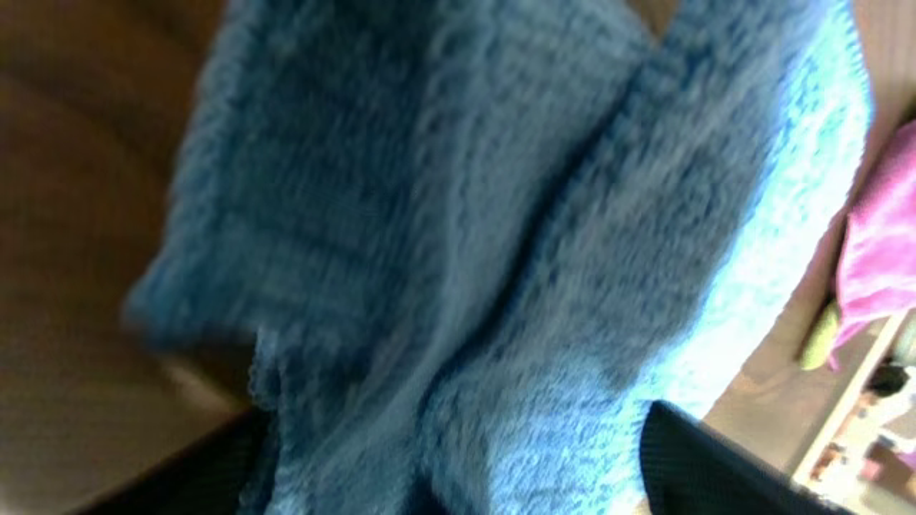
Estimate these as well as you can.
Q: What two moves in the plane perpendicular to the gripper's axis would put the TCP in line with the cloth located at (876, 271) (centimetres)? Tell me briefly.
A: Go 32.0 centimetres to the right and 9.2 centimetres down.
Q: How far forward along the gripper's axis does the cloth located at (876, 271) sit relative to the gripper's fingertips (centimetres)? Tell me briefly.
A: About 24.3 centimetres, forward only.
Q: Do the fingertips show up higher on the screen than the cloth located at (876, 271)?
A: No.
